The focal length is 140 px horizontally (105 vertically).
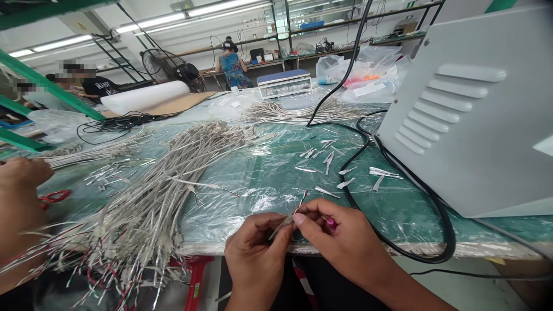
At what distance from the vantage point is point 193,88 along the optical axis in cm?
127.3

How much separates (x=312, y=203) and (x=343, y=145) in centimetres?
25.0

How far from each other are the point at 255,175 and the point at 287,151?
12.2cm

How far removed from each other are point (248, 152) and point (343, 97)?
0.527 m

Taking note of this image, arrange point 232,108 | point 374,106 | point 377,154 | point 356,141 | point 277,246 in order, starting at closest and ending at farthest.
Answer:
point 277,246 → point 377,154 → point 356,141 → point 374,106 → point 232,108

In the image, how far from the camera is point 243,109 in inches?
26.49

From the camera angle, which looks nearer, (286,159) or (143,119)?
(286,159)

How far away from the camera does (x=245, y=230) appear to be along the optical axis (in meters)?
0.153

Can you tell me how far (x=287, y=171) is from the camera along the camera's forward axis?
307 mm

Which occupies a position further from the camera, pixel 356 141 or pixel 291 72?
pixel 291 72

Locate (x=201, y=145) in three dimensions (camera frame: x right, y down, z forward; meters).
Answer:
(-0.231, -0.043, 0.409)

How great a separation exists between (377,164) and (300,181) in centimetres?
17.4

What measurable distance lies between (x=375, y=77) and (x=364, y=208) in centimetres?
81.1

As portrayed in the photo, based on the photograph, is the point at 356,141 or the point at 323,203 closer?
the point at 323,203

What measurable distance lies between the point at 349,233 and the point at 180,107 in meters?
1.134

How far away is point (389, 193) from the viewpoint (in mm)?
233

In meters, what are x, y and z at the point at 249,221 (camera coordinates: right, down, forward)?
(-0.035, 0.100, 0.160)

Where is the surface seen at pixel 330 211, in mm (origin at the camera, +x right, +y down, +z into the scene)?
(60, 84, 160)

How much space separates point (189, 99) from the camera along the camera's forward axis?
97.8cm

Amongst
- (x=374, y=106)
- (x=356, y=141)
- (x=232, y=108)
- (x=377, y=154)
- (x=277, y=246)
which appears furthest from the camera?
(x=232, y=108)

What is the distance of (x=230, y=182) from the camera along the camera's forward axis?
12.27 inches

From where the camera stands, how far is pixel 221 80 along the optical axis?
3.020m

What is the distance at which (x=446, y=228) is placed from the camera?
0.600ft
